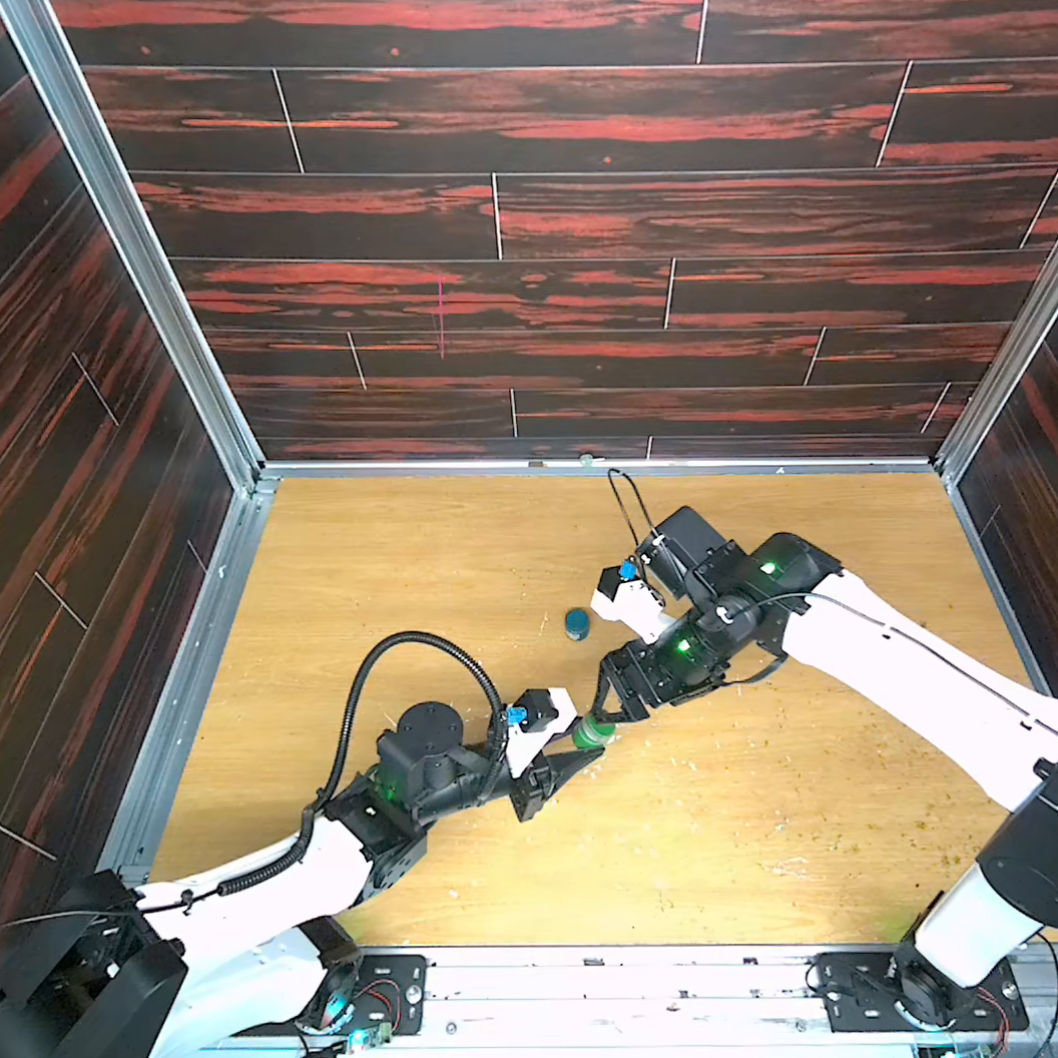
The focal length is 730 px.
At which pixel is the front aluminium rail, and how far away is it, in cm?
(496, 1009), 75.1 cm
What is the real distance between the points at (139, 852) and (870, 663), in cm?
84.9
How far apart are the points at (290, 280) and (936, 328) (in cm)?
90.0
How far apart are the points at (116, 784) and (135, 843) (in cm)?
8.9
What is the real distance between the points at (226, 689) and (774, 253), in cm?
92.2
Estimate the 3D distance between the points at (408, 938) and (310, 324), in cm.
79.8
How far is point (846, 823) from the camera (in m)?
0.867
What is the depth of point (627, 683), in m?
0.677
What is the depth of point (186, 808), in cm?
88.6
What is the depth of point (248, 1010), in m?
0.570
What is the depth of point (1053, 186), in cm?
89.4
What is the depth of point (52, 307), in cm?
79.8
